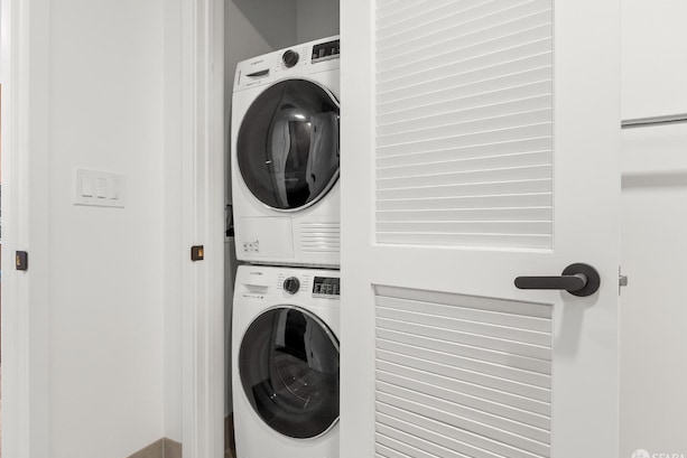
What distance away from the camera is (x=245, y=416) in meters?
1.38

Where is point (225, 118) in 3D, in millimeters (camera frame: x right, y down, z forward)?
(-512, -483, 1539)

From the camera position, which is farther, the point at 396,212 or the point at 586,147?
the point at 396,212

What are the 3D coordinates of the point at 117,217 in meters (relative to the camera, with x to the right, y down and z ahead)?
(-0.79, -0.04, 1.24)

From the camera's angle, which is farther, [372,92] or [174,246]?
[174,246]

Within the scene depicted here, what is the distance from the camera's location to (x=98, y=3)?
3.94 ft

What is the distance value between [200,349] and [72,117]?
892 mm

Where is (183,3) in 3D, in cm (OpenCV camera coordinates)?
(-60, -84, 132)

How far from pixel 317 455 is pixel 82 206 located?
3.79 feet

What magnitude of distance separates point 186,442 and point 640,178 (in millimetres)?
1721

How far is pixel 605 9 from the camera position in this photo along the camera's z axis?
26.5 inches

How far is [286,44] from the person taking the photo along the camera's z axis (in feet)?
6.65

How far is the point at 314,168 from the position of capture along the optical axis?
1.28 m

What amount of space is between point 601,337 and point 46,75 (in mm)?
1578

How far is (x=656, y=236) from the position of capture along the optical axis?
3.10ft

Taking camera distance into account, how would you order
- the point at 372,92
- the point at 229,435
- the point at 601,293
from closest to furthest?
the point at 601,293 < the point at 372,92 < the point at 229,435

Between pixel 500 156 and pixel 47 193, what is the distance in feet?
4.13

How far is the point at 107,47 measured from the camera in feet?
4.00

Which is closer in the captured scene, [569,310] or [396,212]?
[569,310]

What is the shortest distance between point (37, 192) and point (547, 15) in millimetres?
1388

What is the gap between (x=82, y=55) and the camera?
3.78 ft

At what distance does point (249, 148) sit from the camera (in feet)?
4.65

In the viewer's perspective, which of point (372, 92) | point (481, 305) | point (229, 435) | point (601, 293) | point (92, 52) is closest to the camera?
point (601, 293)
